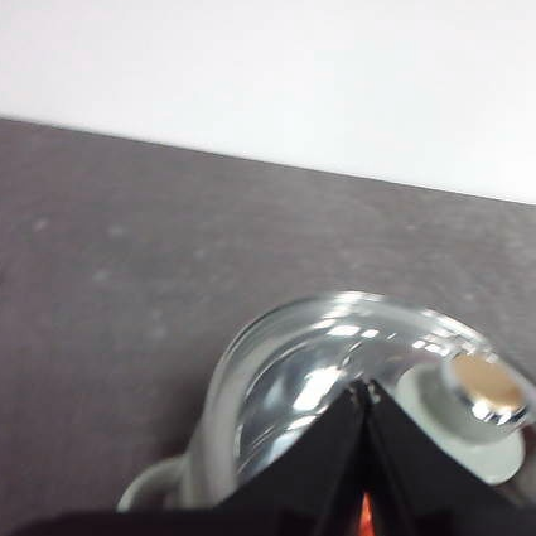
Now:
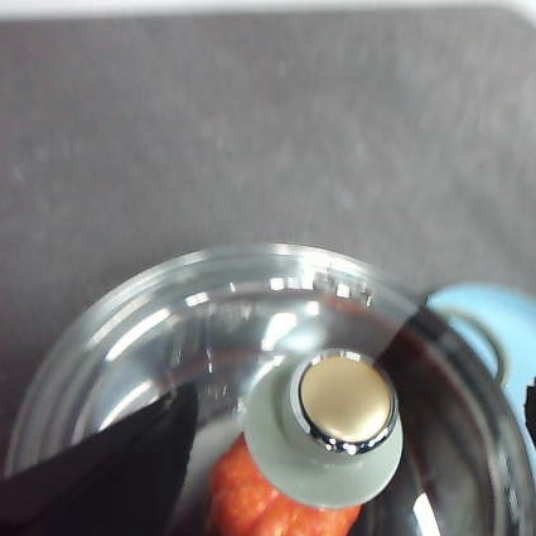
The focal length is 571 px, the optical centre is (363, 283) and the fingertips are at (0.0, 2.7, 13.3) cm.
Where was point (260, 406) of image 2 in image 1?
[412, 389]
